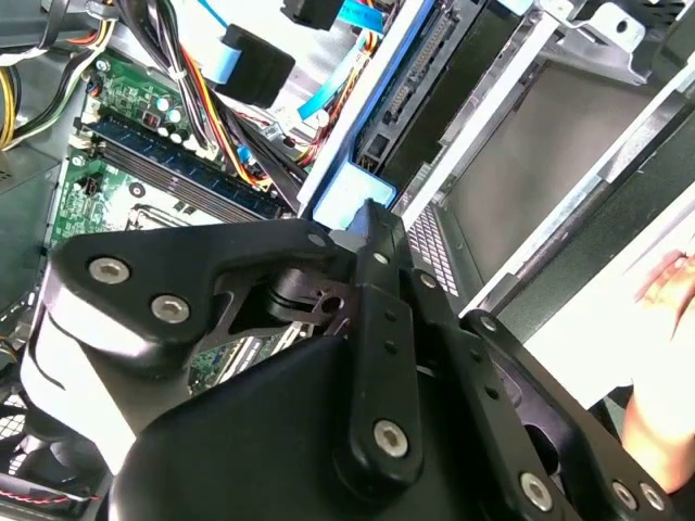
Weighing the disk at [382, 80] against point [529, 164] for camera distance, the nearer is the disk at [382, 80].
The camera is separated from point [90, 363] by 6.6 centimetres.
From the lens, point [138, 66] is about 27.8 centimetres away.
